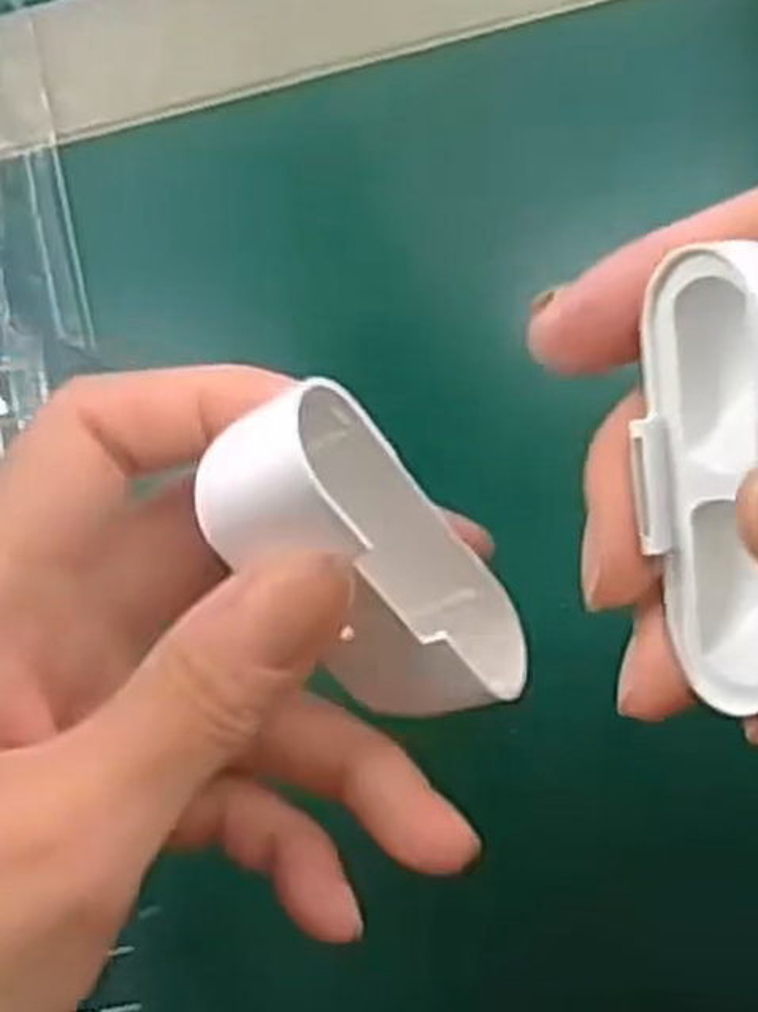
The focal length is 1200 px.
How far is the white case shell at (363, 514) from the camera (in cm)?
19.5
